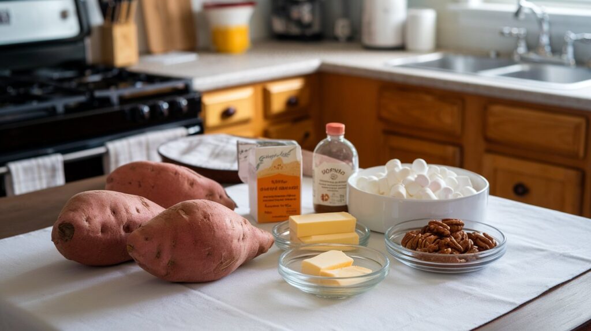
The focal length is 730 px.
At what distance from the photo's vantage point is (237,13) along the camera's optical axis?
3465 mm

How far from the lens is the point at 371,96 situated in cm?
306

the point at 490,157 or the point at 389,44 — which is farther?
the point at 389,44

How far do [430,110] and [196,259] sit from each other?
1.92m

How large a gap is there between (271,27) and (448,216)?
2.92 metres

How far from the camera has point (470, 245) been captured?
1.12 meters

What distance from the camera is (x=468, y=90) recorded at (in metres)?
2.65

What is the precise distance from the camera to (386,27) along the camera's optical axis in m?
3.45

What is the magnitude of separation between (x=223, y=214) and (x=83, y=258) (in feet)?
0.74

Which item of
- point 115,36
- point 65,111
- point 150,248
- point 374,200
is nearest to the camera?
point 150,248

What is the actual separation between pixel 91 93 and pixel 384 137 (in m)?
1.22

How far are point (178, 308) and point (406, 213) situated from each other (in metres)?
0.44

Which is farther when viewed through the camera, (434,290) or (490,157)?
(490,157)

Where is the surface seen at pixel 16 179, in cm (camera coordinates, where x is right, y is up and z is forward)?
(-83, -4, 219)

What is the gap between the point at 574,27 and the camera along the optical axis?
118 inches

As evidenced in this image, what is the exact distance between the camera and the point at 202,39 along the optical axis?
3.68 m

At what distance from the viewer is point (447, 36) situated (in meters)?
3.53

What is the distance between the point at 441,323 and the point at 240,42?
2.69 metres

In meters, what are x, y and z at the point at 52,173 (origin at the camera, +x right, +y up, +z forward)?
(-0.76, -0.03, 2.28)

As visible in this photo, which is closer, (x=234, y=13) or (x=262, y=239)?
(x=262, y=239)

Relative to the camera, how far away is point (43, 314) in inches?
39.4

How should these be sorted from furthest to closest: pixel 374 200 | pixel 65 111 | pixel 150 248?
pixel 65 111 → pixel 374 200 → pixel 150 248

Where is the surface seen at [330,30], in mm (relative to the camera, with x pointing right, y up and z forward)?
(190, 733, 3984)
